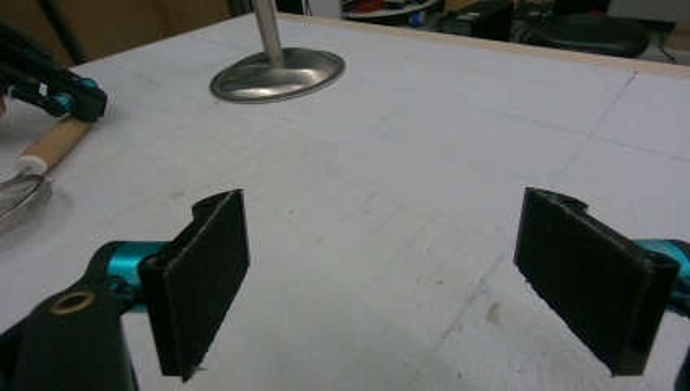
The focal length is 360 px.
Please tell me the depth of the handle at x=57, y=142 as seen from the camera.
Around 0.283 metres.

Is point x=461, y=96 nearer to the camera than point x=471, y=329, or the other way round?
It looks like point x=471, y=329 is nearer.

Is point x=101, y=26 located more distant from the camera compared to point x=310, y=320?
Yes

